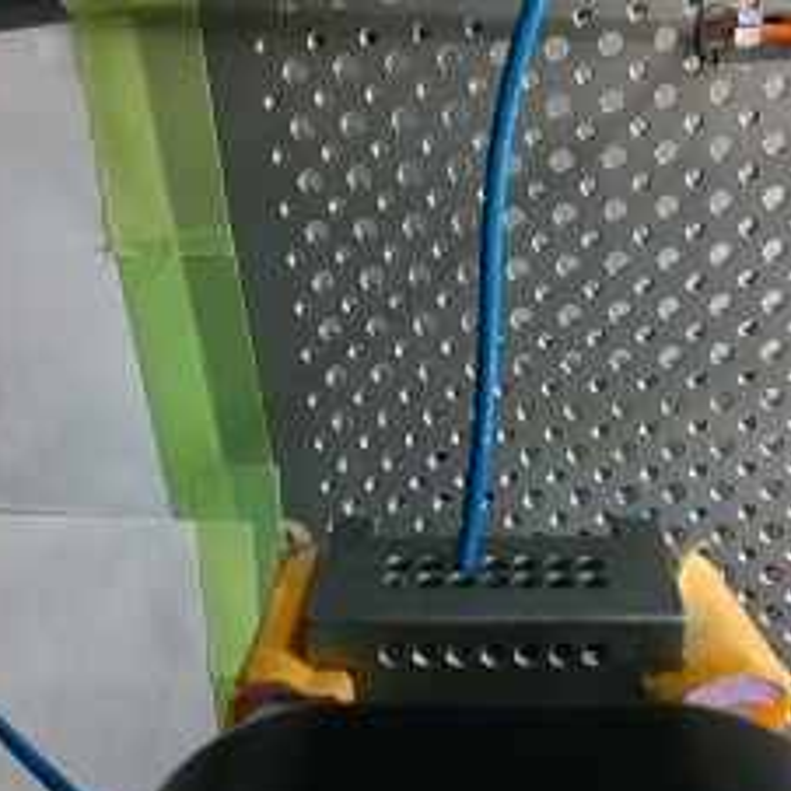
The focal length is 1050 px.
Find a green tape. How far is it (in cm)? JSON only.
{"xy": [141, 43], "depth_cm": 40.5}
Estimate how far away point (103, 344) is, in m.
0.450
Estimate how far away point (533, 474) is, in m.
0.453
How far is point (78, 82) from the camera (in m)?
0.413
